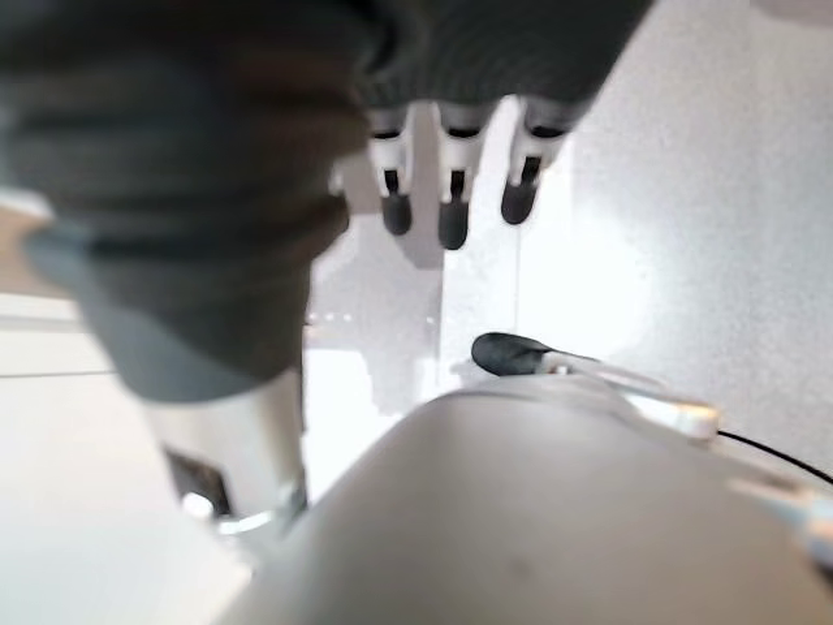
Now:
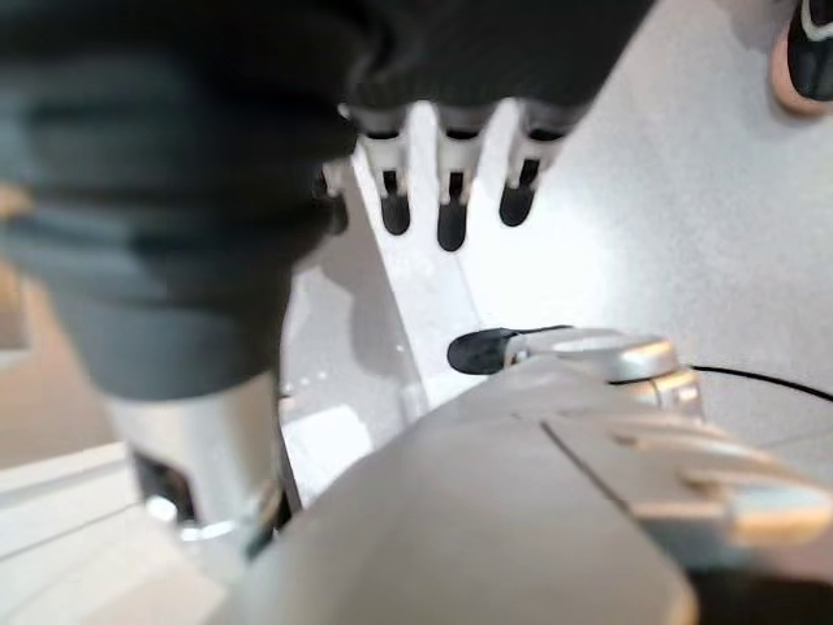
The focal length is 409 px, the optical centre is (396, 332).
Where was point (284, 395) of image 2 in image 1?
[307, 322]
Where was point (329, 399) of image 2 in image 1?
[346, 342]
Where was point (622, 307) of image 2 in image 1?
[661, 365]
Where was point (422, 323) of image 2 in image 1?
[461, 306]
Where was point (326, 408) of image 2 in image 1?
[339, 349]
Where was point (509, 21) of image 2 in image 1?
on the gripper
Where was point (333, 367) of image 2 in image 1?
[361, 315]
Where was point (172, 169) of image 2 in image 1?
on the gripper
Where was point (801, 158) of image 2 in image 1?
out of view
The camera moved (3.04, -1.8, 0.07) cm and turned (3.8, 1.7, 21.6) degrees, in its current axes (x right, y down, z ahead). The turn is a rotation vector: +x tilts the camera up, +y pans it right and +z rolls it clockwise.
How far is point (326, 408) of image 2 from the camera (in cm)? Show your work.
Match in image 1: (339, 349)
Lens distortion: small
Corrected for the turn = (339, 349) rotated by (-3.8, -1.7, -21.6) degrees = (342, 398)
Parallax in x = 342 - 326 = 16 px
Pixels from centre = 342 - 396 = -54 px
Depth = (focal length * move right - pixels from centre * move ahead) / parallax = (409 * 3.04 - (-54) * 0.07) / 16 = (1243.36 - (-3.78)) / 16 = 1247.14 / 16 = 77.9 cm
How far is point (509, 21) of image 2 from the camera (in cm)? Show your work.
Match in image 1: it moves with the camera, so can't triangulate
Depth ≈ 6.3 cm
